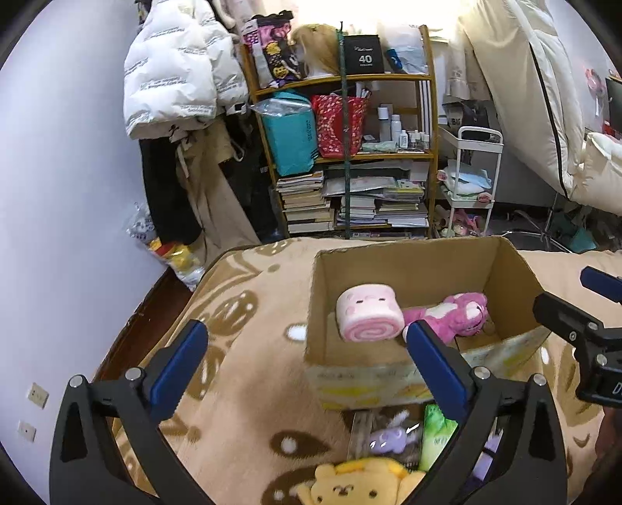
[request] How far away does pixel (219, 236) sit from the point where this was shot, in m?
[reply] 1.029
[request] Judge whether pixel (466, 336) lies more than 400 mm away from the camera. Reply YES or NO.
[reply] NO
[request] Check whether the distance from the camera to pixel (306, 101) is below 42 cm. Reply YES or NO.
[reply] NO
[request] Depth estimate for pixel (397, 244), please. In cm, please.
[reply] 25.2
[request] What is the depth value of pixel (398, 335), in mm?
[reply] 268
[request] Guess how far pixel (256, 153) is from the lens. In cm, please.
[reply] 99.5
